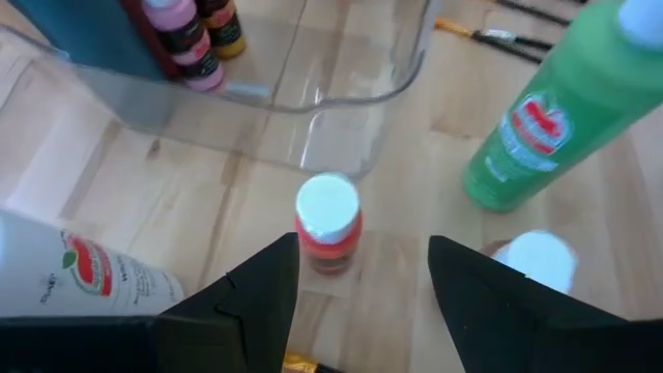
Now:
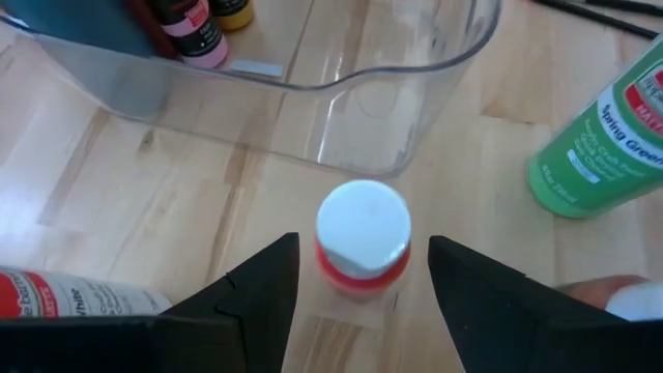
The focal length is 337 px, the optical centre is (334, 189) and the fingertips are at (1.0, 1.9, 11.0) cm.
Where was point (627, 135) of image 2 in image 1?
[516, 145]
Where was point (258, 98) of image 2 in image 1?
[248, 116]
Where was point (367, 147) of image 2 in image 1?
[339, 156]
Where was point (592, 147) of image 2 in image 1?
[499, 154]
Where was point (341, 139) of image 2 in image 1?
[318, 149]
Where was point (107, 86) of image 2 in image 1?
[119, 104]
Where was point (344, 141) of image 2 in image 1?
[321, 151]
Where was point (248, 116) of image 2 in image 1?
[240, 129]
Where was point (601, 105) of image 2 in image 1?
[502, 124]
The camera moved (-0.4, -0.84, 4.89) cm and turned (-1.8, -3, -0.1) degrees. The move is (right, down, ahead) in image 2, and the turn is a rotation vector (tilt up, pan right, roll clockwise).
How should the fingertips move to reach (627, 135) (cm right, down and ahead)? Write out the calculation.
Same point in image 1: (516, 145)
Lens distortion: small
With the camera's turn undone = (516, 145) rotated by (1.8, 3, 0.1) degrees = (540, 133)
Disparity in x = 540 − 627 = -87 px
Pixels from centre = 540 − 334 = 206 px
Depth = (focal length × move right − pixels from centre × move ahead) / disparity = (337 × (-0.4) − 206 × 4.89) / (-87) = (-134.8 − 1007.34) / (-87) = -1142.14 / (-87) = 13.1 cm
Right of the camera ≈ 11.6 cm
Down from the camera ≈ -2.2 cm
Offset = (right, down, depth) − fingertips = (11.6, -2.2, 13.1) − (1.0, 1.9, 11.0) = (10.6, -4.1, 2.1) cm
Between the fingers? no
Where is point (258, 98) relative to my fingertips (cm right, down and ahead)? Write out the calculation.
Same point in image 1: (248, 116)
Lens distortion: small
With the camera's turn undone = (248, 116) rotated by (1.8, 3, 0.1) degrees = (266, 106)
Disparity in x = 266 − 258 = 8 px, too small to triangulate
Depth by eye ≈ 14.6 cm
Right of the camera = (x − centre x) × depth / focal length = (258 − 334) × 14.6 / 337 = -3.3 cm
Down from the camera = (y − centre y) × depth / focal length = (98 − 189) × 14.6 / 337 = -3.9 cm
Offset = (right, down, depth) − fingertips = (-3.3, -3.9, 14.6) − (1.0, 1.9, 11.0) = (-4.3, -5.8, 3.6) cm
Between the fingers? no
